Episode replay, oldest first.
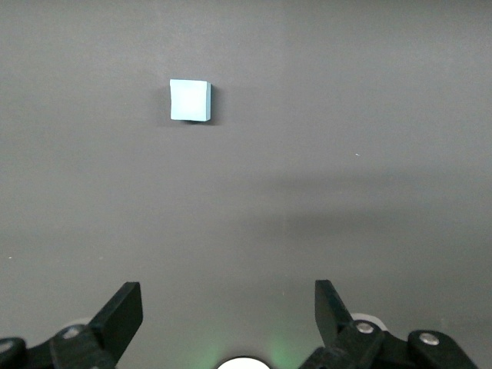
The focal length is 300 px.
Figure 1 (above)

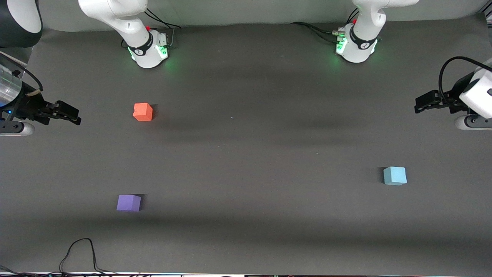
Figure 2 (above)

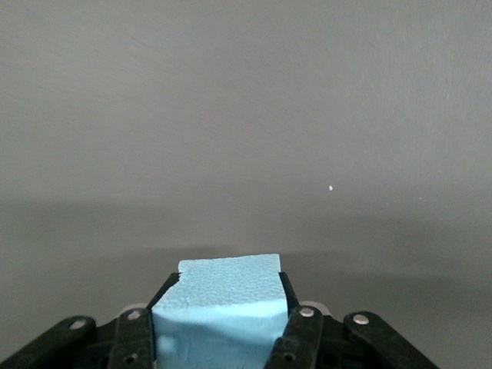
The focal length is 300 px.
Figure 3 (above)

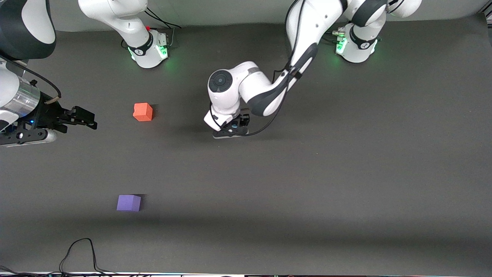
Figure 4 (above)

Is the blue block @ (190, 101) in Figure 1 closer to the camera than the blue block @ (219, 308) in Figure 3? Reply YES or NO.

NO

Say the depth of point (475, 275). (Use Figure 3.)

24.9 cm

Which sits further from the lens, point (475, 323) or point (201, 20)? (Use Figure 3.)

point (475, 323)

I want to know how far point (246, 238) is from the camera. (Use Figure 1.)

60.0 cm

